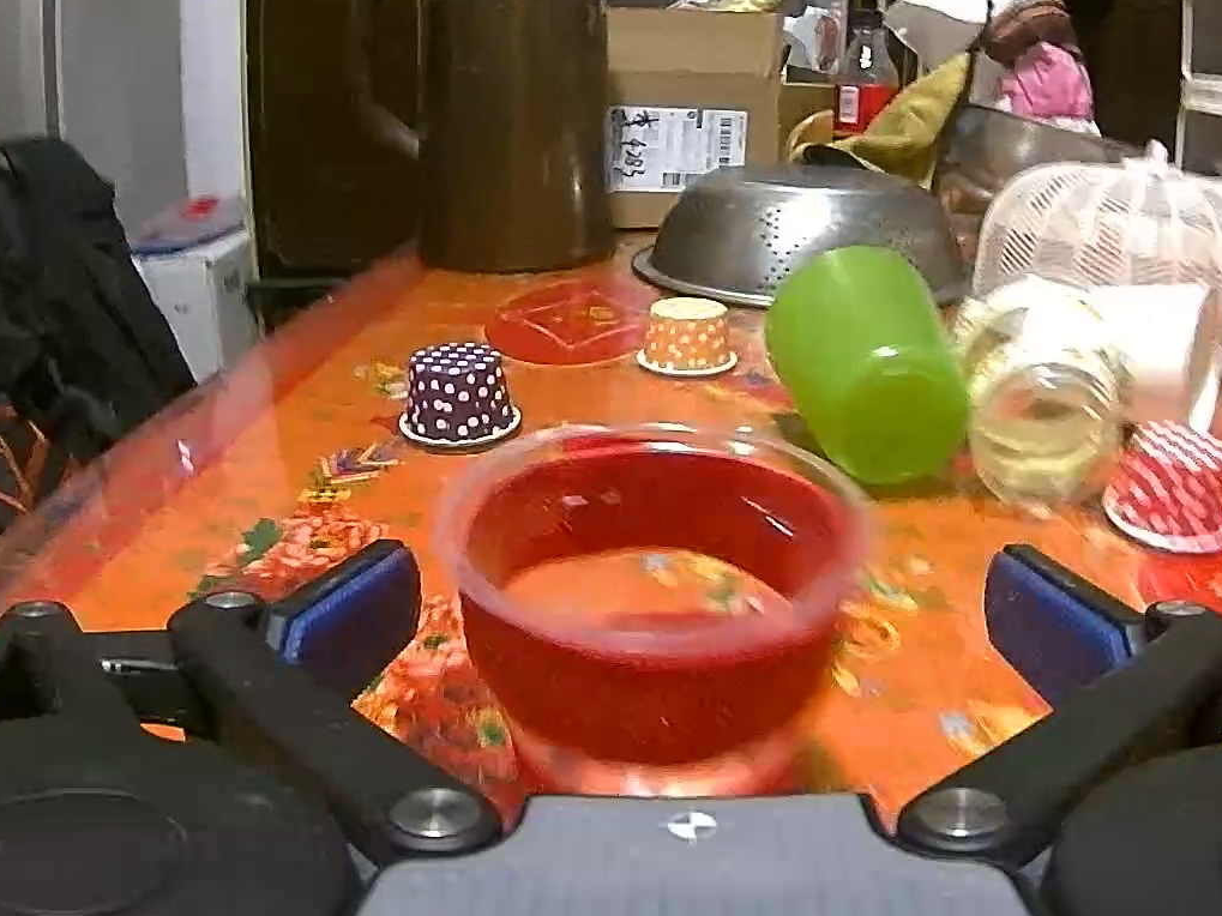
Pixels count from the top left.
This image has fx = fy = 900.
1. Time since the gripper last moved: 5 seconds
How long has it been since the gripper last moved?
It has been 5 seconds since the gripper last moved.
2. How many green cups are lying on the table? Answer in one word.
One
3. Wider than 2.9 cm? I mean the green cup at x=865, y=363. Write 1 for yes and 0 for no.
1
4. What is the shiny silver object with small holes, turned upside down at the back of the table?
It is a metal colander.
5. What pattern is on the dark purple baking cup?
White polka dots
